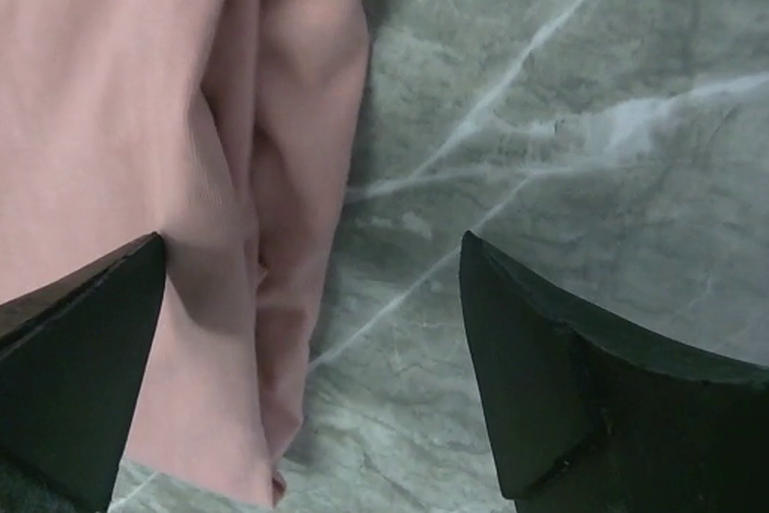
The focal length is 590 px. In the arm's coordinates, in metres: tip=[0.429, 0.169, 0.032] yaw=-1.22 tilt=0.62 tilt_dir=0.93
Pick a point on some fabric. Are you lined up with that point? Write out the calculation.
Fabric: at (91, 61)
Spot straight below the gripper: (316, 241)
Error right in the picture ≈ -0.059 m
Error up in the picture ≈ 0.045 m
Picture right, in the arm's axes = (cos(yaw), sin(yaw)) = (cos(-1.22), sin(-1.22)) = (0.344, -0.939)
Picture up, in the arm's axes = (-sin(yaw), cos(yaw)) = (0.939, 0.344)
Move = error right · picture right + error up · picture up = -0.059 · (0.344, -0.939) + 0.045 · (0.939, 0.344) = (0.022, 0.071) m
Target = tip + move = (0.429, 0.169) + (0.022, 0.071) = (0.451, 0.240) m
Length of the move = √(0.022² + 0.071²) = 0.074 m
Lined up (within 0.02 m)? 0.074 ≥ 0.02, so no
